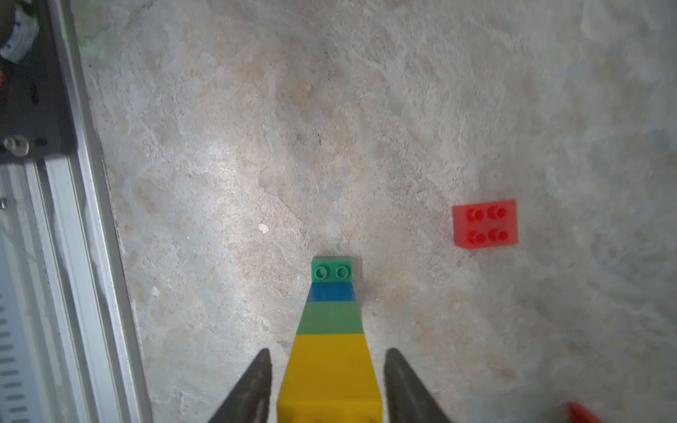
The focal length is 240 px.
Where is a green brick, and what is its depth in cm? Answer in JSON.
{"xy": [335, 268], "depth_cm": 18.8}
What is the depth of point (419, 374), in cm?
20.8
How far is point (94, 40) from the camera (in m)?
0.20
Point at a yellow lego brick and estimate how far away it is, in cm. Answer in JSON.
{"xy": [330, 386], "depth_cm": 7.7}
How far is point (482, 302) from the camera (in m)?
0.20
